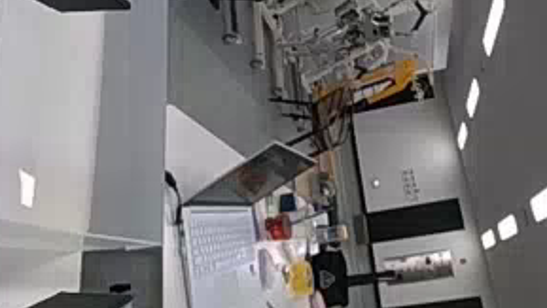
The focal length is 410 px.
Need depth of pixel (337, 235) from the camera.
176.4 cm
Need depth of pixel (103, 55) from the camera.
52.8 cm
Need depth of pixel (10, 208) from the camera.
37.8 cm
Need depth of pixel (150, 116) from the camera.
47.7 cm
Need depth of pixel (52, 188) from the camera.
42.3 cm
